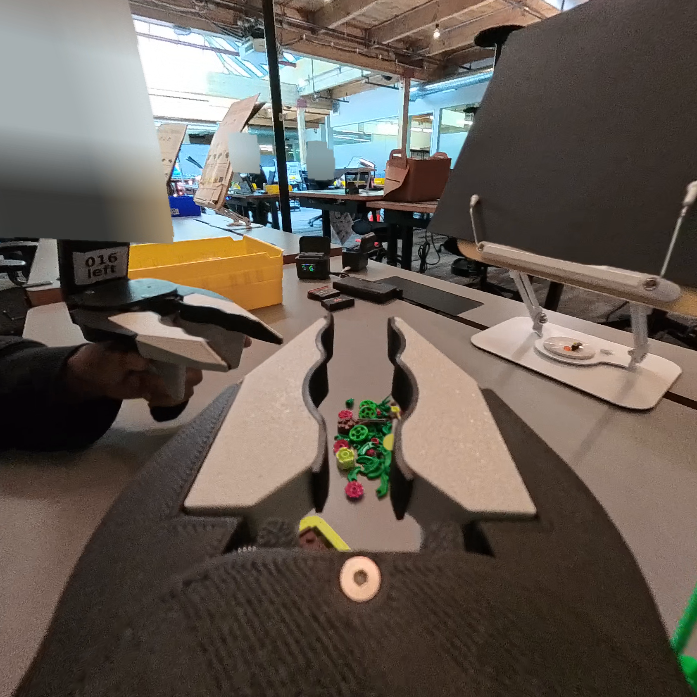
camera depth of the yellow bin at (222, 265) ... 21.9 in
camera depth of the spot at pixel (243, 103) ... 53.3 in
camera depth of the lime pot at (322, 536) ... 8.8 in
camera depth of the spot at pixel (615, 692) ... 1.5 in
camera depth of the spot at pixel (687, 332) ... 70.9 in
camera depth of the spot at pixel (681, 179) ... 11.0 in
